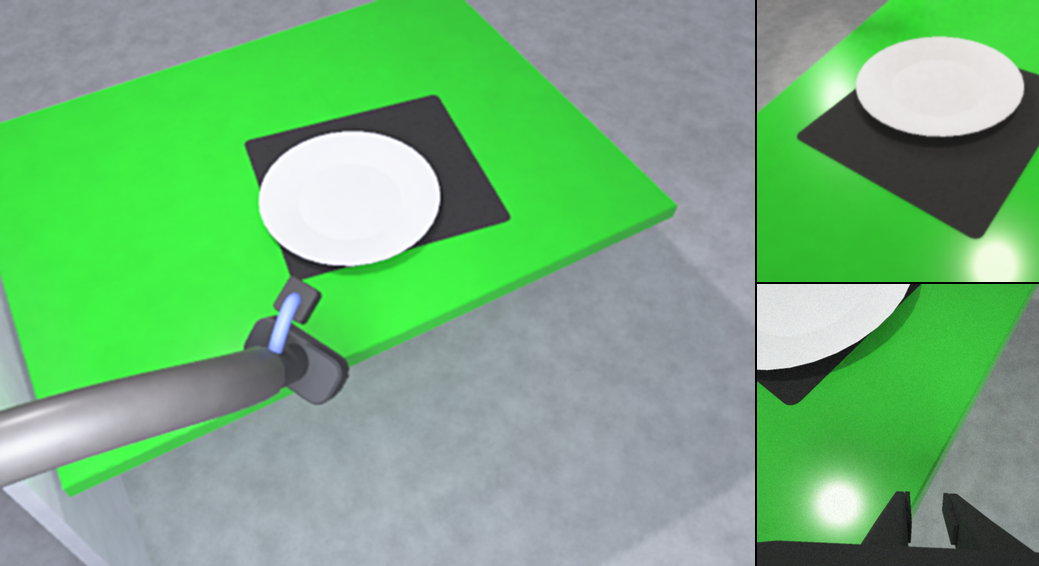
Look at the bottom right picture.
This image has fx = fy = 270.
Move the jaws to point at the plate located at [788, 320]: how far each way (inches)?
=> left by 5.5 inches, then up by 4.0 inches
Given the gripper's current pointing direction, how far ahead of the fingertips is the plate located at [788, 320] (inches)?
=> 8.1 inches
